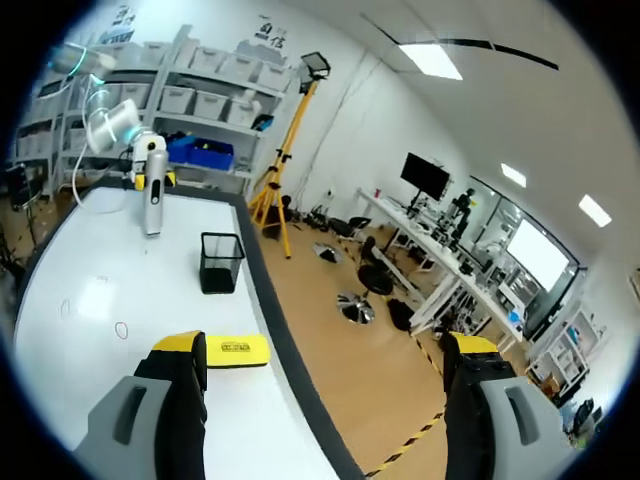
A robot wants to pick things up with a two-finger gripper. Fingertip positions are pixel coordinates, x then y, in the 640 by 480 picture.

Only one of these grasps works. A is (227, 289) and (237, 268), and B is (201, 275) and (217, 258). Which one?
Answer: B

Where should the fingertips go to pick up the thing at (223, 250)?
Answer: [[198, 263], [242, 262]]

